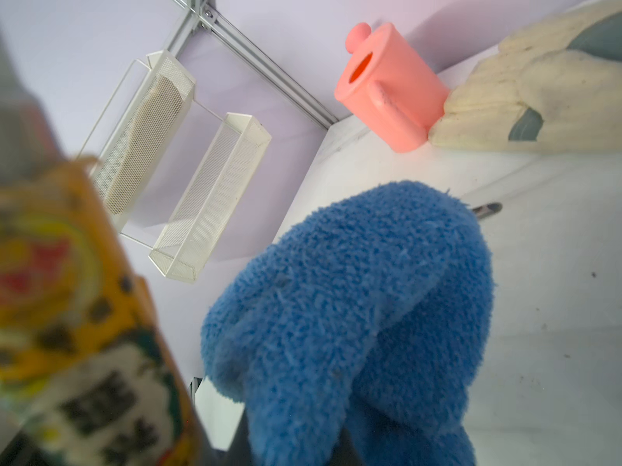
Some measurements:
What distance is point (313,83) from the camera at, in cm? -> Maybe 62.1 cm.
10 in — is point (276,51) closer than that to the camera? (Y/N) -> N.
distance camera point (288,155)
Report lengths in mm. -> About 687 mm from the camera.
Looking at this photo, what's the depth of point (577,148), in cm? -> That's 20.5 cm.
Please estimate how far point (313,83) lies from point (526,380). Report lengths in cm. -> About 62.4 cm.
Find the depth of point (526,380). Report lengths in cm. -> Point (526,380) sits about 17.5 cm away.
